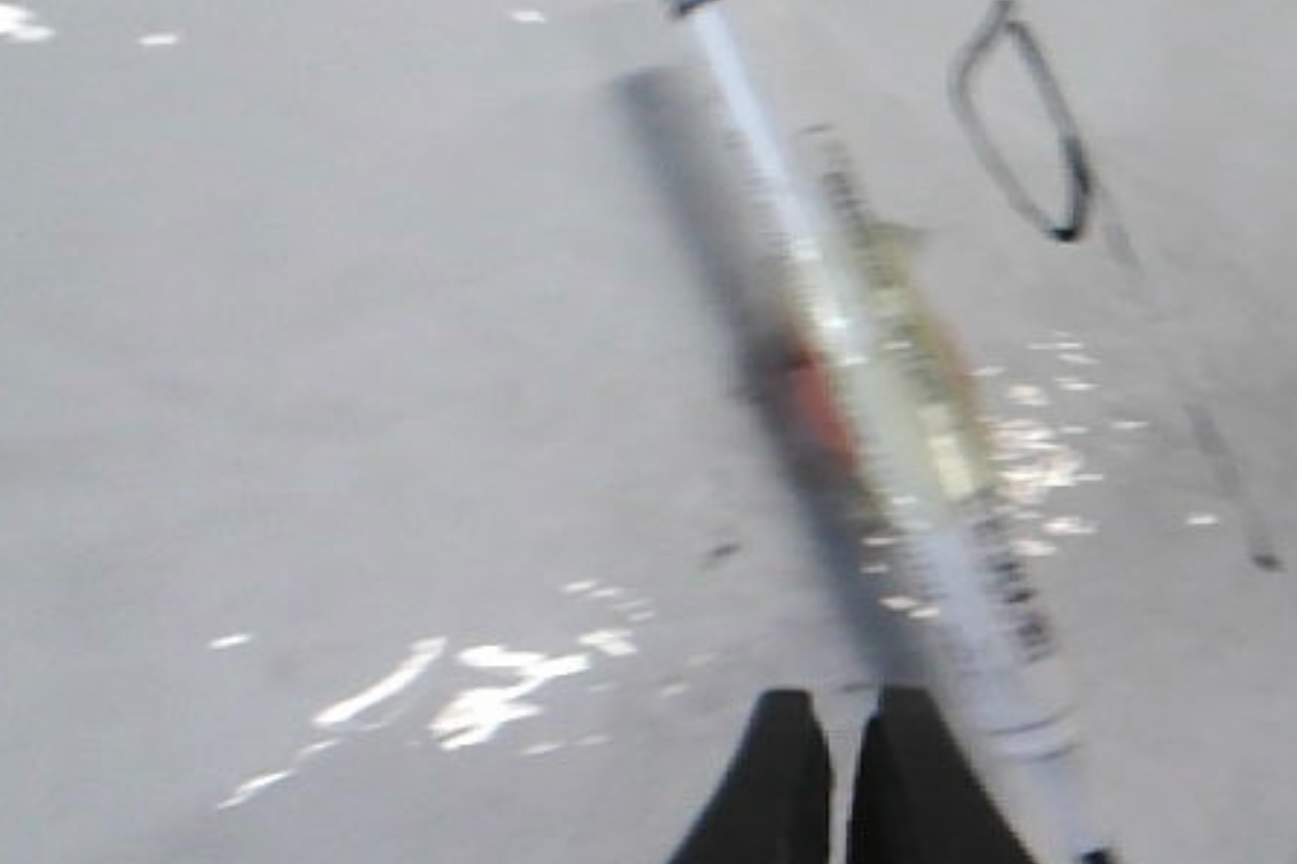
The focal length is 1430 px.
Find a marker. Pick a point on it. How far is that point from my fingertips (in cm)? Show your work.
Where the fingertips would meet: at (843, 791), depth ≈ 11.6 cm
Marker: at (876, 341), depth ≈ 19.0 cm
Forward = object depth − fingertip depth = 19.0 − 11.6 = 7.4 cm
Right of the fingertips ≈ 0.4 cm
Down from the fingertips ≈ -3.9 cm
Distance = √(forward² + right² + down²) = √(7.4² + 0.4² + (-3.9)²) = 8.4 cm
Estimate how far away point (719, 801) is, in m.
0.092
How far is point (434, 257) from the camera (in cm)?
18.6
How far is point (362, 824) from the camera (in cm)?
16.6
